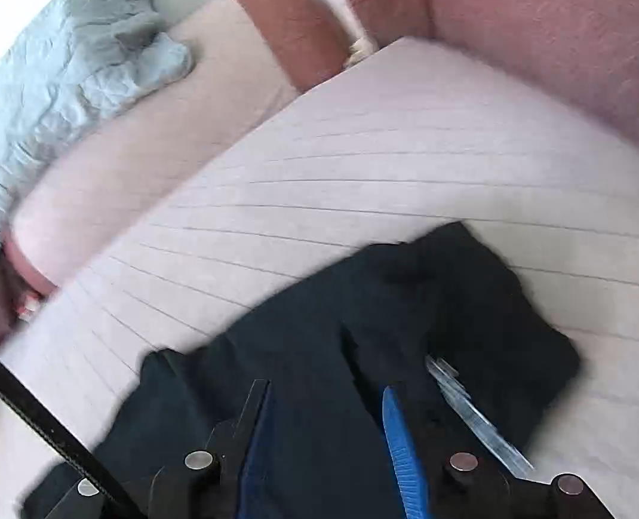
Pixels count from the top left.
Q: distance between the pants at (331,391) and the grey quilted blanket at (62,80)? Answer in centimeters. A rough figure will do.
57 cm
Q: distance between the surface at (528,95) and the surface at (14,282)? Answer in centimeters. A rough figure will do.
96 cm
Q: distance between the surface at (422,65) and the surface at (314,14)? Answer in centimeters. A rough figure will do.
19 cm
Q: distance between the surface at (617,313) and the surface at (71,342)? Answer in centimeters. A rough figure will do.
60 cm
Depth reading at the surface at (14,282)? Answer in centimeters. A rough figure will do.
61 cm
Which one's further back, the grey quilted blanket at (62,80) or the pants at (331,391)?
the grey quilted blanket
